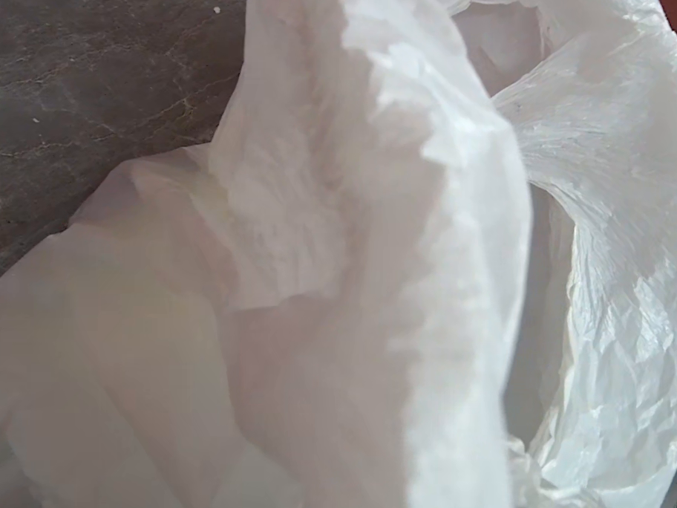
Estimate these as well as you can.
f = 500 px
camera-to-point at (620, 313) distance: 14.9 centimeters
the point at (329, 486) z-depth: 6.9 centimeters
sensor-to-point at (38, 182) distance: 29.7 centimeters
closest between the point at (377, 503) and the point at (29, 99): the point at (377, 503)
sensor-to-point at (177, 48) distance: 37.6 centimeters
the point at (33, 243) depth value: 28.1 centimeters
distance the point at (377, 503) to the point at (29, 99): 34.1 centimeters
